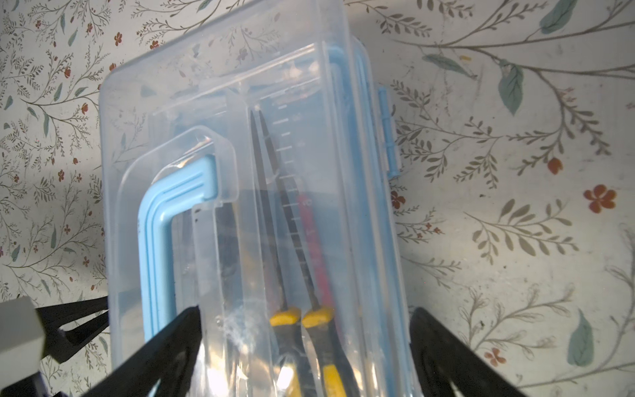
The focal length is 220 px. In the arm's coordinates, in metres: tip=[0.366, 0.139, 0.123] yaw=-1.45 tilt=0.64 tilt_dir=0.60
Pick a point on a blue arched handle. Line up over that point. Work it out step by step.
Blue arched handle: at (154, 241)
Spot straight below the gripper: (344, 264)
Offset right in the picture ≈ -0.070 m
Offset up in the picture ≈ 0.031 m
Picture right, in the arm's axes = (cos(yaw), sin(yaw)) = (cos(-1.45), sin(-1.45)) = (0.121, -0.993)
Picture up, in the arm's axes = (-sin(yaw), cos(yaw)) = (0.993, 0.121)
Move = offset right × picture right + offset up × picture up = -0.070 × (0.121, -0.993) + 0.031 × (0.993, 0.121) = (0.022, 0.073) m
Goal = tip + move = (0.366, 0.139) + (0.022, 0.073) = (0.388, 0.212) m
Distance to move = √(0.022² + 0.073²) = 0.076 m
Lined up already (within 0.02 m)? 0.076 ≥ 0.02, so no
